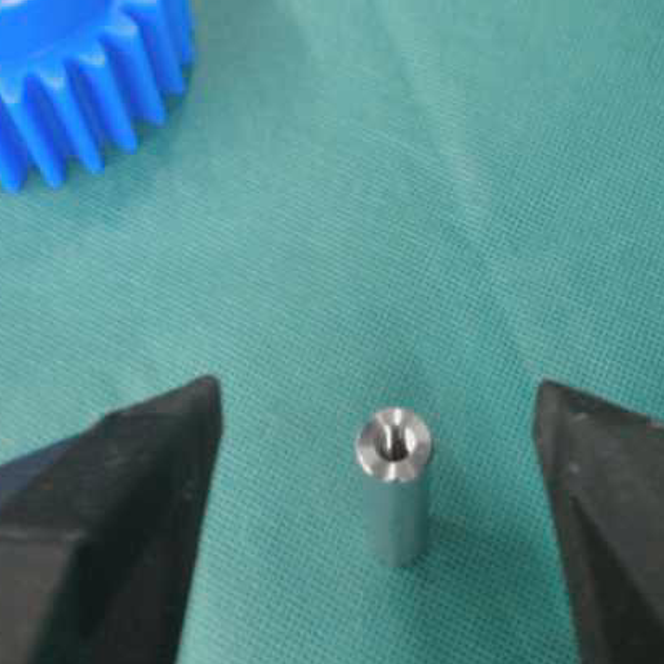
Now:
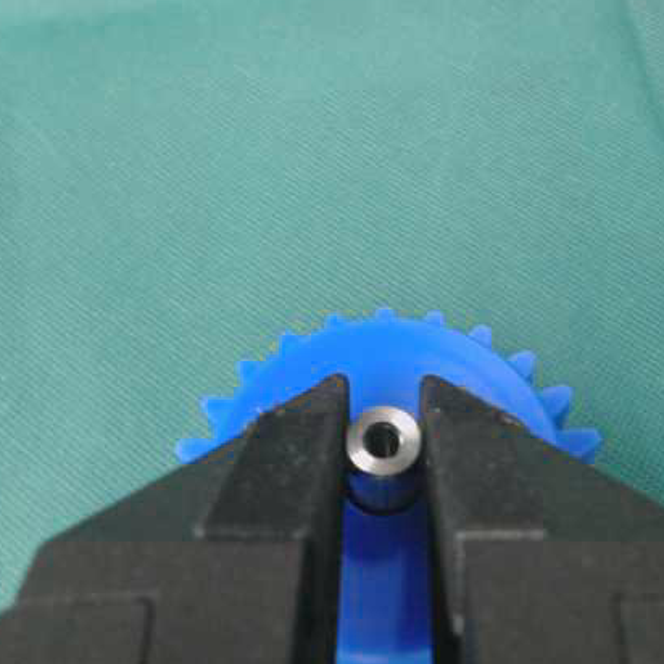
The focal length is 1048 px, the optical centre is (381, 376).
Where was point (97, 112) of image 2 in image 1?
out of view
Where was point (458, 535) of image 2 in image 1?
on the gripper
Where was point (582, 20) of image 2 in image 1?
out of view
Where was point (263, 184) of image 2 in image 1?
out of view
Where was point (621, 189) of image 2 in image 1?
out of view
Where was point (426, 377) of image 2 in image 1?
moved
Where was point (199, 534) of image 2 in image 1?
on the gripper
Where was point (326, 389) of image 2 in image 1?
on the gripper
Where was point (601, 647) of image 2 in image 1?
on the gripper
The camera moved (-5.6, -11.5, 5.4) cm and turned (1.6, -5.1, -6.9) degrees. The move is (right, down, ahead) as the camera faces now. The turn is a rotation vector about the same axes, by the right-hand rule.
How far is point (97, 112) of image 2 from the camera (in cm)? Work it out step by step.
Same point in image 1: out of view, so can't triangulate
Estimated depth ≈ 26.8 cm
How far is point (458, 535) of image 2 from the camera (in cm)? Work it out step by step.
Same point in image 1: it moves with the camera, so can't triangulate
Estimated depth ≈ 10.1 cm
